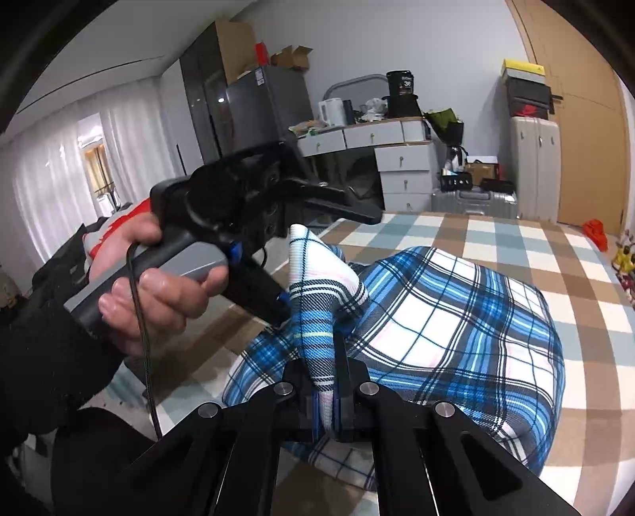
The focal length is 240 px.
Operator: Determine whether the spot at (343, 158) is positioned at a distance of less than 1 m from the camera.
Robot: no
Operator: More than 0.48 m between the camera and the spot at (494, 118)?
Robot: yes
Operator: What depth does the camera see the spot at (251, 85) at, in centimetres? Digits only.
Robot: 129.3
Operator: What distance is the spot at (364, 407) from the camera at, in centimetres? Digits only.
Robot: 7.6
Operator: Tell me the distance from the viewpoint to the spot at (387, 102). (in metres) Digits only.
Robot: 1.103
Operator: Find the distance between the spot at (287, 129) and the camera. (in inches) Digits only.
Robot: 58.3
